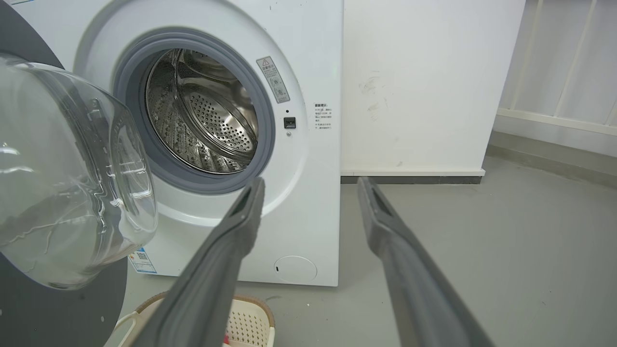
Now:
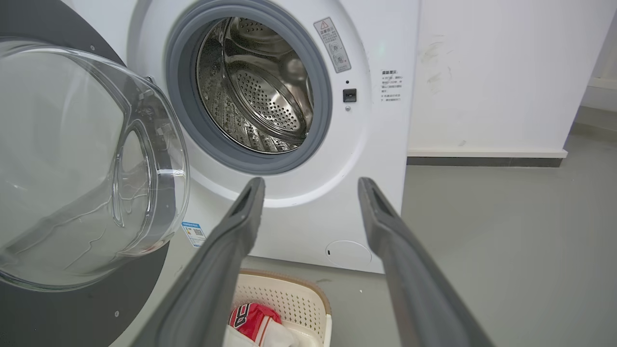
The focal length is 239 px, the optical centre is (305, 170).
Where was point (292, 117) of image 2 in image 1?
[245, 139]
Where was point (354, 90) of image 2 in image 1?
[293, 118]
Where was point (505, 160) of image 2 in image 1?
[436, 179]
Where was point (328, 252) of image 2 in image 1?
[277, 269]
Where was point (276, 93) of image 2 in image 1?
[229, 115]
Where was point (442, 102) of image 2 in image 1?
[381, 128]
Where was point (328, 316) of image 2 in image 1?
[272, 328]
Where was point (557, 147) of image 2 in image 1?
[477, 167]
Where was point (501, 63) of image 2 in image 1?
[427, 97]
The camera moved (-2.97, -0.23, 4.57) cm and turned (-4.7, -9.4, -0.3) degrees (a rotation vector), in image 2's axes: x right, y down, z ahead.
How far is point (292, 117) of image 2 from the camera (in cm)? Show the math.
In image 1: (245, 139)
Lens distortion: small
With the camera's turn undone = (245, 139) rotated by (4.7, 9.4, 0.3) degrees = (285, 120)
Shift in x = 285 - 292 = -7 px, too small to triangulate
Depth by eye ~ 86.5 cm
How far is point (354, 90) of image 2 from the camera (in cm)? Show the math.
In image 1: (293, 118)
Lens distortion: small
With the camera's turn undone = (293, 118) rotated by (4.7, 9.4, 0.3) degrees = (333, 97)
Shift in x = 333 - 354 = -21 px
Pixels from centre = 333 - 305 = 28 px
Depth = (focal length * move right - pixels from centre * move ahead) / shift = (239 * (-2.97) - 28 * 4.57) / (-21) = (-709.83 - 127.96) / (-21) = -837.79 / (-21) = 39.9 cm
